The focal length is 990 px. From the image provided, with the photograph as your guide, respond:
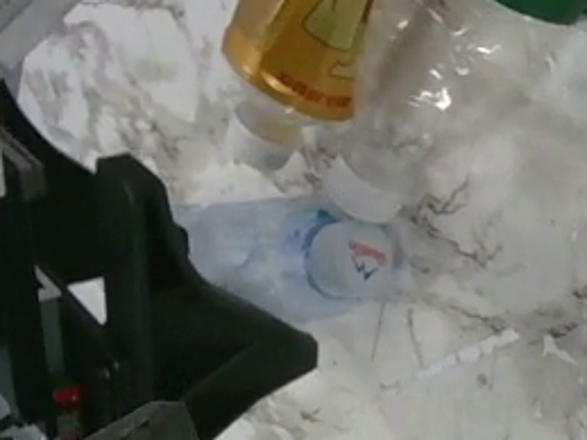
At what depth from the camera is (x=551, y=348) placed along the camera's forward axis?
14.38 inches

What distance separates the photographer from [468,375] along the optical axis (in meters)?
0.400

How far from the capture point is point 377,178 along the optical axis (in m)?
0.446

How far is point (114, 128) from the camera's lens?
63.3cm

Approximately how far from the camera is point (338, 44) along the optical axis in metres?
0.394

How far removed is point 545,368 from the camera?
368mm

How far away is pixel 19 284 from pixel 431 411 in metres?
0.193

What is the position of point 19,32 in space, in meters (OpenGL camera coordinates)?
(-0.069, 0.048, -0.281)

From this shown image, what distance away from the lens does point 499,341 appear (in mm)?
387

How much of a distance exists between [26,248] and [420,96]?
0.194 m

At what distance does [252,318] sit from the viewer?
1.056 ft

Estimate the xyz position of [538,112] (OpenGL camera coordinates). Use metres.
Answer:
(0.094, 0.042, -0.373)

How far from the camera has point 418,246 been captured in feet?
1.393

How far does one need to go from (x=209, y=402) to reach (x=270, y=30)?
154 millimetres

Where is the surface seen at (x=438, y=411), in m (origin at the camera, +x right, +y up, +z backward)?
(0.062, -0.082, -0.413)

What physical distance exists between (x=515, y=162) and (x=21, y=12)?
0.188 m
